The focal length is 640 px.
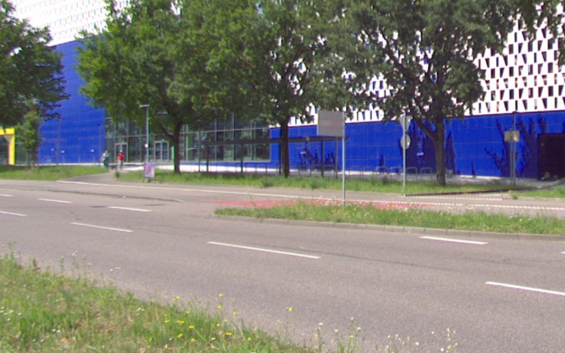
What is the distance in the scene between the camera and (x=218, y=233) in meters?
14.2

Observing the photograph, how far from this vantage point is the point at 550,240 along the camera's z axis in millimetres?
11911

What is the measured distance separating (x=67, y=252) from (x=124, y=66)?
34.8 m

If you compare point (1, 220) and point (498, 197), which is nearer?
point (1, 220)

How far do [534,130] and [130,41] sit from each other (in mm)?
28933

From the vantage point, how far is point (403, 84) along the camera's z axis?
33.8 m

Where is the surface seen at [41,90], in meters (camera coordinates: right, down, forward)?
(-21.09, -7.60, 62.55)

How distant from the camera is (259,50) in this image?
4019 centimetres

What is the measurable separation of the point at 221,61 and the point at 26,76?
1310 inches

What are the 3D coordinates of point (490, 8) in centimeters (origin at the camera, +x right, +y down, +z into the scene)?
(867, -687, 2577)

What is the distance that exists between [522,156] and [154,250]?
35.0 m

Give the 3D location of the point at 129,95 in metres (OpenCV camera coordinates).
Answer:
(-9.77, -5.24, 44.69)

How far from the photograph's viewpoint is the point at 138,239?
13180 mm

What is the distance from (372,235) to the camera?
13605 millimetres

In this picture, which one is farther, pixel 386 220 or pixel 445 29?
pixel 445 29

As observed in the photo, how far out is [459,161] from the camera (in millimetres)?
44796

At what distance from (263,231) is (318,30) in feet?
59.1

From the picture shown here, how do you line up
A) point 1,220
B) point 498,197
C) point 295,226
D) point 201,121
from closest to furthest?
1. point 295,226
2. point 1,220
3. point 498,197
4. point 201,121

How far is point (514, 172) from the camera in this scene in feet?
137

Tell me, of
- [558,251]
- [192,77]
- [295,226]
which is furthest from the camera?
[192,77]

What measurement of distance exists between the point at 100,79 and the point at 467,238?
3573cm

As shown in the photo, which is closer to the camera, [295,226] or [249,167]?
[295,226]

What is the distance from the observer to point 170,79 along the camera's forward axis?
47.6 meters
